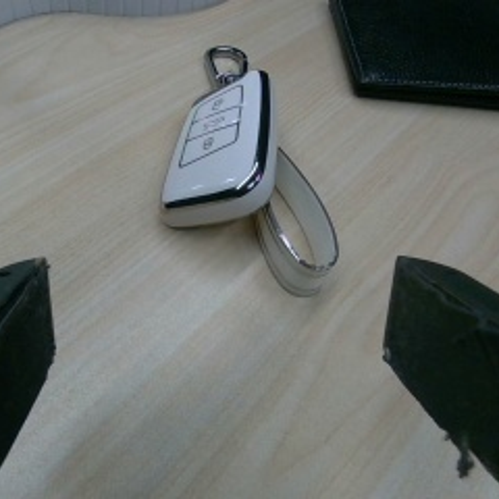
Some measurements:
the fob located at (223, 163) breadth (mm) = 38
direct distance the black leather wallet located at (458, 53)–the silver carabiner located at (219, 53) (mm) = 126
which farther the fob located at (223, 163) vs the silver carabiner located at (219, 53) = silver carabiner
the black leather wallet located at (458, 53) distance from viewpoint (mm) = 237
